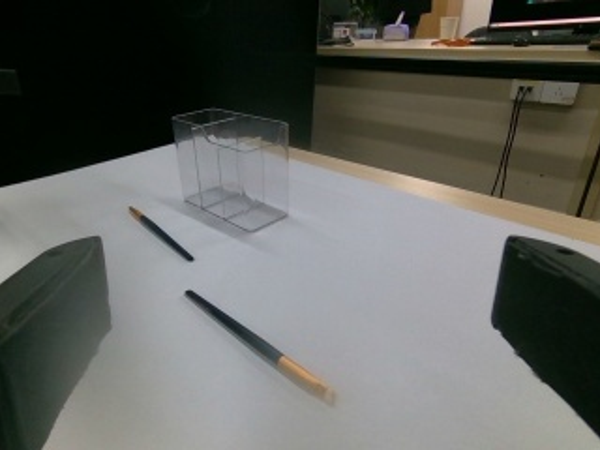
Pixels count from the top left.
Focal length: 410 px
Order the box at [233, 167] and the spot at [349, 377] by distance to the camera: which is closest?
spot at [349, 377]
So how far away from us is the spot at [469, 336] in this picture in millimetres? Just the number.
279
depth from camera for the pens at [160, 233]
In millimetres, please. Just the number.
402
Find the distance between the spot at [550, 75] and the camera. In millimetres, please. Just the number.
1165
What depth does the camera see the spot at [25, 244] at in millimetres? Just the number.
391
